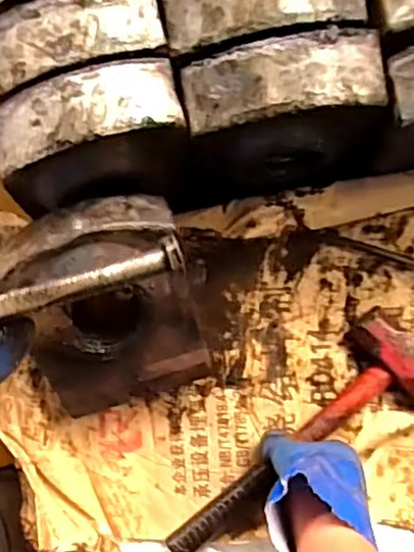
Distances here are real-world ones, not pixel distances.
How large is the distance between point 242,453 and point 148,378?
13.8 cm

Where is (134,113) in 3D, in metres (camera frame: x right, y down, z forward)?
(-0.059, -0.124, 0.523)

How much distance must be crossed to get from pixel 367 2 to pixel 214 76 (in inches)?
5.48

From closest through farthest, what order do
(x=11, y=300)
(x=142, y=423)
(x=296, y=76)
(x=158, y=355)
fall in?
(x=11, y=300) → (x=296, y=76) → (x=158, y=355) → (x=142, y=423)

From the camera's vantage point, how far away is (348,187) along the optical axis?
0.659m

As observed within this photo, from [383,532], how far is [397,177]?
0.364 metres

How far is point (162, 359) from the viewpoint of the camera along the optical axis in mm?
602

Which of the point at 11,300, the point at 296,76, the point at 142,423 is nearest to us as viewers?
the point at 11,300

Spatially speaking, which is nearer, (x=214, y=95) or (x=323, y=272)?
(x=214, y=95)

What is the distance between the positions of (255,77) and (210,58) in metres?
0.042

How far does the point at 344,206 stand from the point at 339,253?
0.186 feet

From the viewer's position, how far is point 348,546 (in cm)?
42.6

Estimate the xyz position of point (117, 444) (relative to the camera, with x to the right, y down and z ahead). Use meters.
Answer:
(-0.096, 0.181, 0.657)

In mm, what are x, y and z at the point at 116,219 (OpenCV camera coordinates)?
(-75, -44, 530)

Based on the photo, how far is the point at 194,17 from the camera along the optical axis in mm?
545

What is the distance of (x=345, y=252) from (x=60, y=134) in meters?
0.326

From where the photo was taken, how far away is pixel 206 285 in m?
0.683

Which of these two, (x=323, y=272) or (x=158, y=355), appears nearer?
(x=158, y=355)

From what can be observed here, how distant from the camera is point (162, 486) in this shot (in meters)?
0.657

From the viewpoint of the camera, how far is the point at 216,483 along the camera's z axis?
650mm

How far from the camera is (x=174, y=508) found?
2.142 feet

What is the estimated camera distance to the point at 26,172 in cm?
52.6
